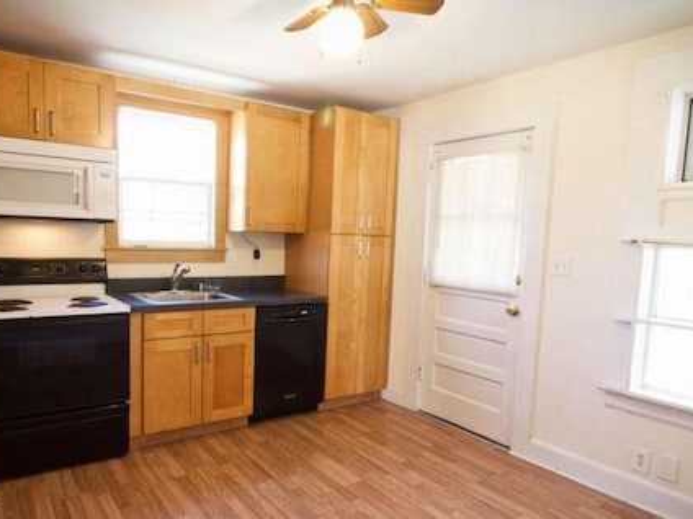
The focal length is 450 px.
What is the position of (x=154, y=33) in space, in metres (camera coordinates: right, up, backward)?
(-1.00, 1.17, -2.25)

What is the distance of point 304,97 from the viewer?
11.2 feet

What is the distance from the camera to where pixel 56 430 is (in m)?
2.23

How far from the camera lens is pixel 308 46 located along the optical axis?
2455 millimetres

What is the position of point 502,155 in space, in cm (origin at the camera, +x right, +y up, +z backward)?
(97, 66, -304)

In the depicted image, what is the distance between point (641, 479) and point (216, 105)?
3228 mm

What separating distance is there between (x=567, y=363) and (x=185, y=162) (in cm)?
276

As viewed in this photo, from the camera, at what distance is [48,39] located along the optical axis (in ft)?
7.49

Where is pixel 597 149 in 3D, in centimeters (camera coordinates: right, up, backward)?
(131, 59, -260)

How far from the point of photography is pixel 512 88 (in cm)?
296

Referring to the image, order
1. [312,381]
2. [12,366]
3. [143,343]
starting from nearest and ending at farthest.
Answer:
[12,366]
[143,343]
[312,381]

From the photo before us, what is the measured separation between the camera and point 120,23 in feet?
6.96

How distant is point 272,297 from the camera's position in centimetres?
317

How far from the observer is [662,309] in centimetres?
248

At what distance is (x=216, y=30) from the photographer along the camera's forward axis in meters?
2.23

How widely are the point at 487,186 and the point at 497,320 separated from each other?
34.4 inches

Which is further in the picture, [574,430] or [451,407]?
[451,407]

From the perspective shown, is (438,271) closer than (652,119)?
No

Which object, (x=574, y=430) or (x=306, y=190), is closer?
(x=574, y=430)

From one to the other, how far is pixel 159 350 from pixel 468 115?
2.51 meters

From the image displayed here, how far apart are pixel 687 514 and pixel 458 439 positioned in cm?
115

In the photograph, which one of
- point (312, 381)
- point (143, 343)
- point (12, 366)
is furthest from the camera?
point (312, 381)

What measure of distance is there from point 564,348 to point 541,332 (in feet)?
0.48
